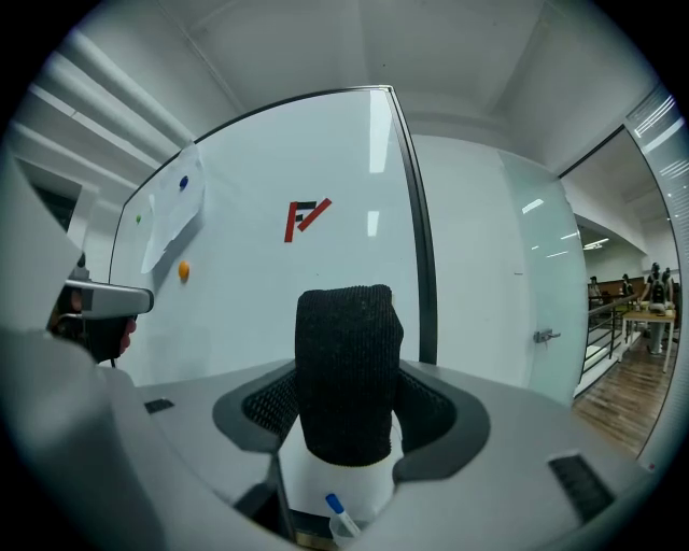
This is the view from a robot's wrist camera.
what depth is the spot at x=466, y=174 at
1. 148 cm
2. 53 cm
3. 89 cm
3
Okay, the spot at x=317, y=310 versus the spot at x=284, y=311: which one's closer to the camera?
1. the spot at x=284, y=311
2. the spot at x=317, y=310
2
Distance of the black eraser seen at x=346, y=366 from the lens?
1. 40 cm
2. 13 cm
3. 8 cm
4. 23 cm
3
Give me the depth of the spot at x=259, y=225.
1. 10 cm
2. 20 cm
2
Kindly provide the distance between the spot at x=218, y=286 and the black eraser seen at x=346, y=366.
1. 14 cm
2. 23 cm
2
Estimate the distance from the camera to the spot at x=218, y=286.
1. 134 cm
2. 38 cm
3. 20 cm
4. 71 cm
3
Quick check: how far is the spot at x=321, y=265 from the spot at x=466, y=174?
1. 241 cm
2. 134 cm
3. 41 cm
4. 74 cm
2
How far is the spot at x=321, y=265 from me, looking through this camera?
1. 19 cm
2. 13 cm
1
